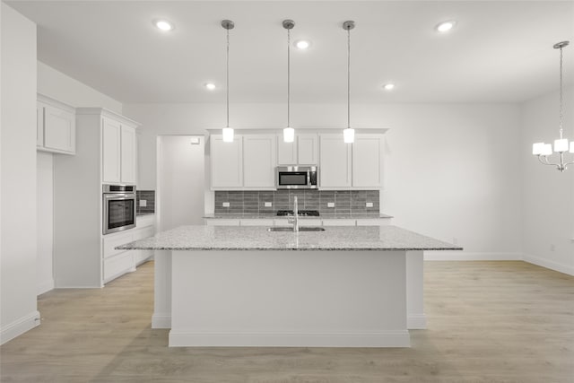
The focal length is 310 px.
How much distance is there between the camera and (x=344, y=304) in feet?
8.29

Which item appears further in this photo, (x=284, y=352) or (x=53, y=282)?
(x=53, y=282)

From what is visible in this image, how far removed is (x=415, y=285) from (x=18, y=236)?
3551 mm

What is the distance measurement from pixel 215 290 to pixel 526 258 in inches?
226

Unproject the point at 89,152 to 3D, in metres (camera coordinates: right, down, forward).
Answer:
(-2.61, -0.51, 4.06)

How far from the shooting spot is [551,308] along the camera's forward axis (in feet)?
11.0

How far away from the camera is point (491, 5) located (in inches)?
103

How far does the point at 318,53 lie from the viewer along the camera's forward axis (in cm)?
353

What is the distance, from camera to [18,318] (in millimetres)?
2697

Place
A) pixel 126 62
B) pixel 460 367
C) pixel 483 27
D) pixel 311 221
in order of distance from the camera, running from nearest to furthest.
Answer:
pixel 460 367 → pixel 483 27 → pixel 126 62 → pixel 311 221

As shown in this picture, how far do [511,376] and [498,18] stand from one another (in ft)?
9.72

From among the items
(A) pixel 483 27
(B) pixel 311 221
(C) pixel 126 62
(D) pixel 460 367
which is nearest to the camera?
(D) pixel 460 367

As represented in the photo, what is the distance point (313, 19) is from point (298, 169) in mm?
2635

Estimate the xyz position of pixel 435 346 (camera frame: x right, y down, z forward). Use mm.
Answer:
(1212, 1267, 2516)

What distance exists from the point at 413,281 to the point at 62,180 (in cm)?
437

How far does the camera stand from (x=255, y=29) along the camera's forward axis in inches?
118

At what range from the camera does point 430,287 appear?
405 centimetres

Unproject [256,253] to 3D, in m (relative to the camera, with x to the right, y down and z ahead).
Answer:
(-0.25, 0.51, 2.55)

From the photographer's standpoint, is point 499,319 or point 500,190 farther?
point 500,190

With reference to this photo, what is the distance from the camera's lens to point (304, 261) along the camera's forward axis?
8.34ft

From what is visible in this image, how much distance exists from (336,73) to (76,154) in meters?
3.61

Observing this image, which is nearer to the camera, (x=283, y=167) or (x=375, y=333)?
(x=375, y=333)

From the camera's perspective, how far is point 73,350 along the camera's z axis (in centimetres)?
246
